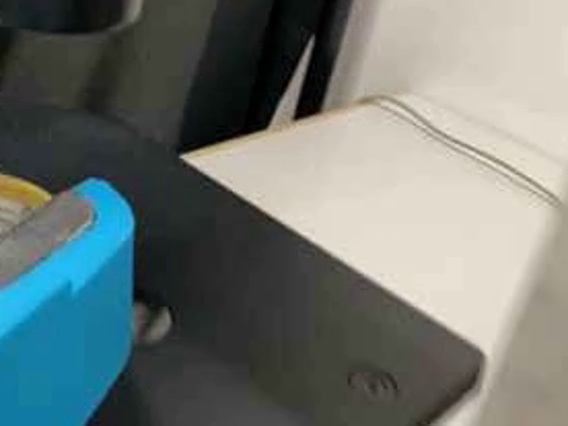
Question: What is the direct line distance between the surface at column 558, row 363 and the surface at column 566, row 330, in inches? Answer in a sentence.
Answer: Taking depth into account, the surface at column 558, row 363 and the surface at column 566, row 330 are 0.2 inches apart.

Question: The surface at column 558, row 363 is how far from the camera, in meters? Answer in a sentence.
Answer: Along the camera's viewing axis, the surface at column 558, row 363 is 0.143 meters out.

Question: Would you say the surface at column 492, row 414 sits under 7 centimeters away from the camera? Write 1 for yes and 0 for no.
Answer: 0

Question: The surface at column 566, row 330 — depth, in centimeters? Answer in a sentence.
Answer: The camera sees the surface at column 566, row 330 at a depth of 14.1 centimeters.

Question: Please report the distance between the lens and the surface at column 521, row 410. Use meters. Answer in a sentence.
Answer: From the viewpoint of this photo, the surface at column 521, row 410 is 0.149 meters away.

